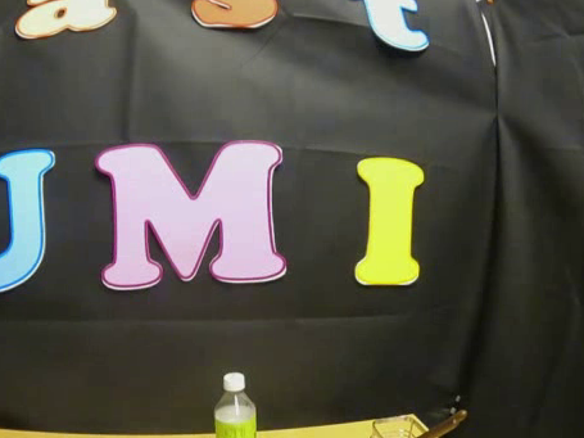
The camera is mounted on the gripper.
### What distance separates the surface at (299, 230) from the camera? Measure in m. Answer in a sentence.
The surface at (299, 230) is at a depth of 0.834 m.

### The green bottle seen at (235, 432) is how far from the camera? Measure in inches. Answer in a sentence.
In camera coordinates, the green bottle seen at (235, 432) has a depth of 19.8 in.

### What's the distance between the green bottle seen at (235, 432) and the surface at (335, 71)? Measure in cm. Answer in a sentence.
The distance of the green bottle seen at (235, 432) from the surface at (335, 71) is about 83.0 cm.

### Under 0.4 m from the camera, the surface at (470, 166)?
no

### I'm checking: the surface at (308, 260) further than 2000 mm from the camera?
no

